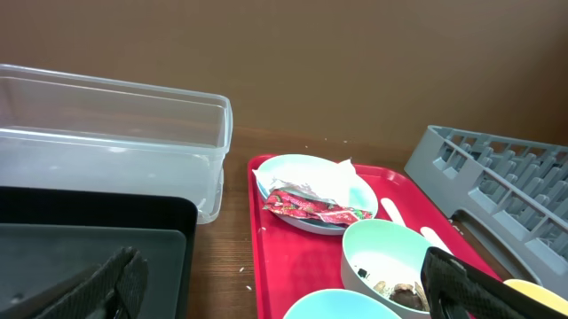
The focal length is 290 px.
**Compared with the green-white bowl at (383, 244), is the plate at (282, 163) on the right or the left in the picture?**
left

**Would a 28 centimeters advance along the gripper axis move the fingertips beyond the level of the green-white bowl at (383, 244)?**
yes

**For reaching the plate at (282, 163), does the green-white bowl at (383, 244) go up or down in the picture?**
up

